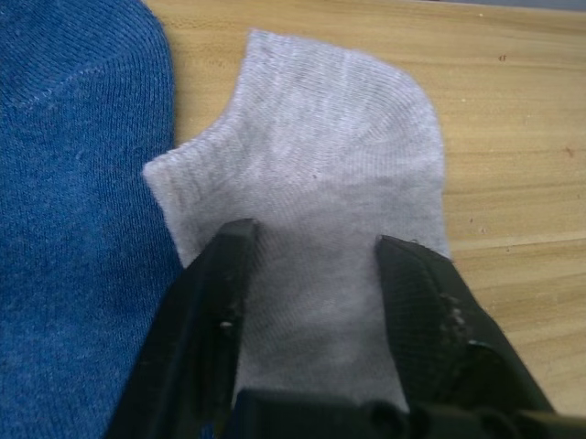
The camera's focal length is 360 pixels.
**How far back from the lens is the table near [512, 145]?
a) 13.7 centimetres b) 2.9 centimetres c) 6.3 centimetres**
a

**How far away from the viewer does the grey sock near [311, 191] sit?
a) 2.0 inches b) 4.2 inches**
b

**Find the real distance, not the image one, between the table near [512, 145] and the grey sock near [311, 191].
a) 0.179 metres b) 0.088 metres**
b

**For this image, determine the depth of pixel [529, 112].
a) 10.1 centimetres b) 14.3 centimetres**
b

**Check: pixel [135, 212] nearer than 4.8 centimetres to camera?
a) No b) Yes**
a

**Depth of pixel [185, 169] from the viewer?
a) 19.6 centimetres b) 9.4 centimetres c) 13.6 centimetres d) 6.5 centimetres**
b

